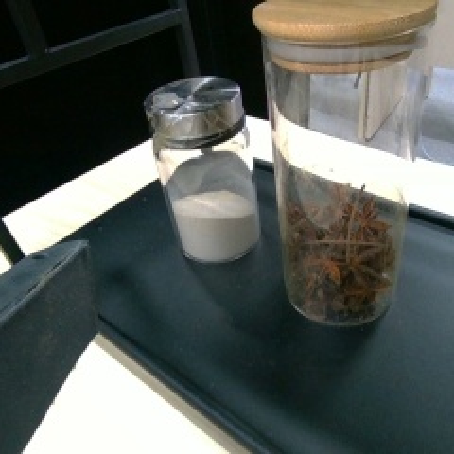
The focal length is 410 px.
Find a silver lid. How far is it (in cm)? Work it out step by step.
Pixel: (195, 110)
Edges: (151, 124), (242, 98)
Size in pixels = √((242 - 151)² + (124 - 98)²) = 95 px
Real size ≈ 5.1 cm
Distance = focal length · real size / size in pixels = 410 · 5.1 / 95 = 22.0 cm
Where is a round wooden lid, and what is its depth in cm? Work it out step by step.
Pixel: (326, 23)
Edges: (256, 22), (426, 22)
Size in pixels = 426 - 256 = 170 px
Real size ≈ 5.8 cm
Distance = focal length · real size / size in pixels = 410 · 5.8 / 170 = 14.0 cm
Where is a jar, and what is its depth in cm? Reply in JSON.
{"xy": [345, 70], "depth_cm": 14.3}
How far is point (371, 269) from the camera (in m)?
0.21
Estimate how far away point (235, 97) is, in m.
0.22
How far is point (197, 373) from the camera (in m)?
0.21
